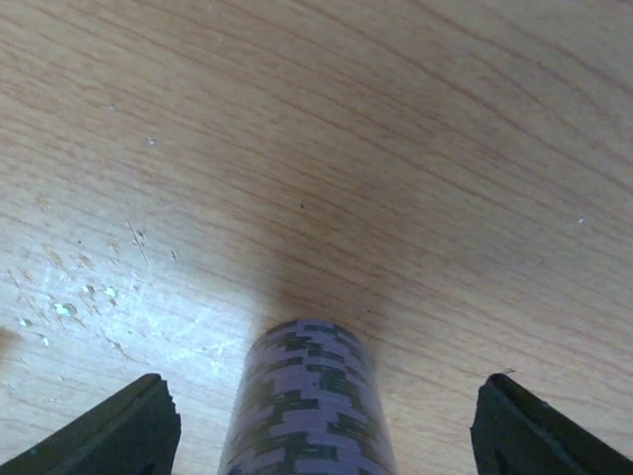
Tell me the distance between the camera and the point at (289, 302). Tell me briefly.

The point at (289, 302) sits 12.8cm from the camera.

distance from camera to the point at (267, 233)? Tell me briefly.

The point at (267, 233) sits 12.3cm from the camera.

Give me the depth of the point at (316, 23). Answer in a sentence.

The distance from the camera to the point at (316, 23) comes out to 10.9cm.

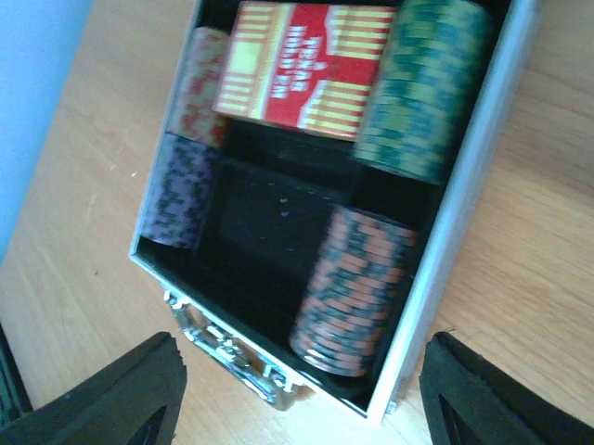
Tell me the distance between the camera and the point at (234, 257). Tell me briefly.

The point at (234, 257) sits 24.3cm from the camera.

distance from camera to the point at (455, 74)? Tell me briefly.

The point at (455, 74) sits 14.1cm from the camera.

Give me the depth of the point at (277, 95). Answer in a sentence.

The distance from the camera to the point at (277, 95) comes out to 19.7cm.

